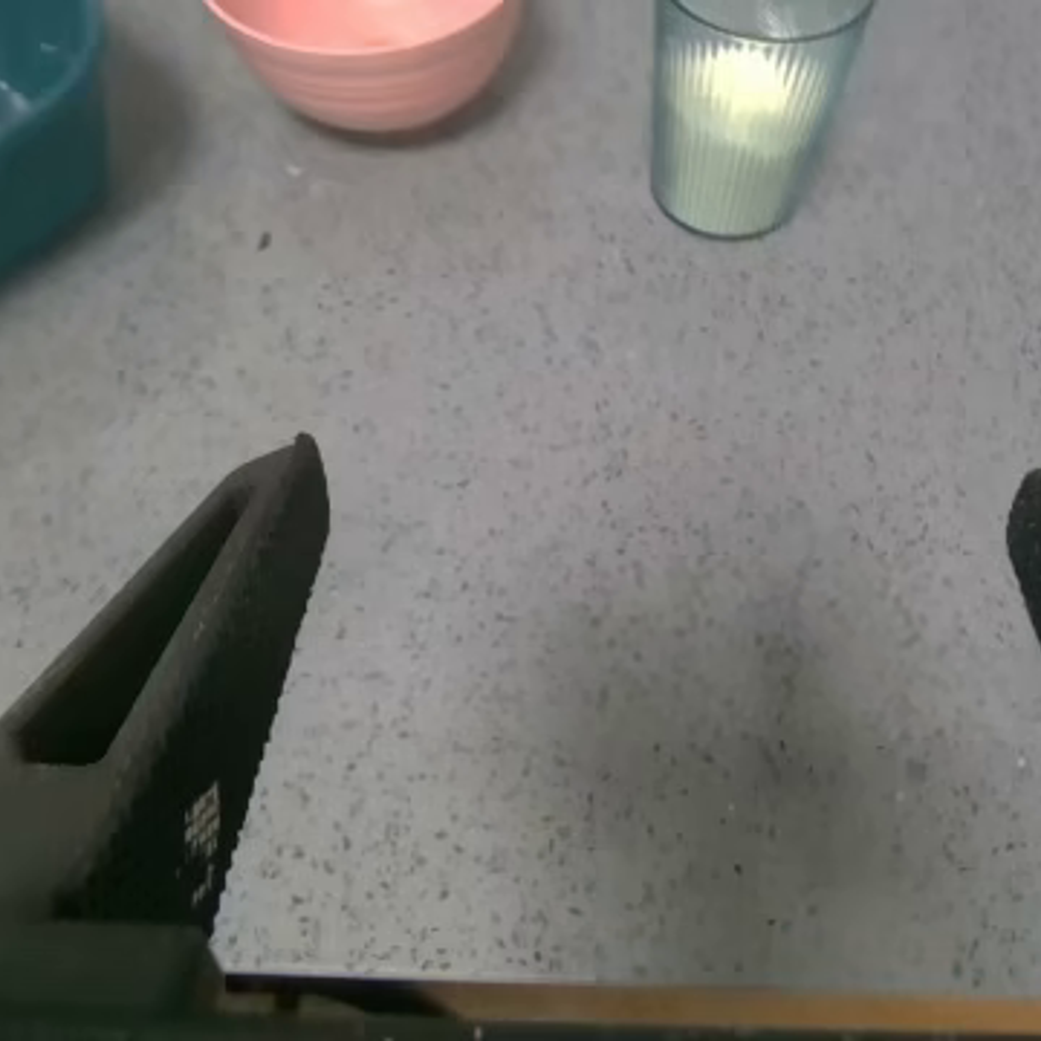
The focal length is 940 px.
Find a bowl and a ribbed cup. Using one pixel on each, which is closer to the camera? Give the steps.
Bowl: at (374, 67), depth: about 38.3 cm
Ribbed cup: at (753, 56), depth: about 33.8 cm
Compare the depths: 33.8 < 38.3
Closer: ribbed cup
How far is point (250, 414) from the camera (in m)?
0.384
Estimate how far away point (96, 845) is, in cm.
6.7
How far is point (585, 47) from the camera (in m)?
0.487
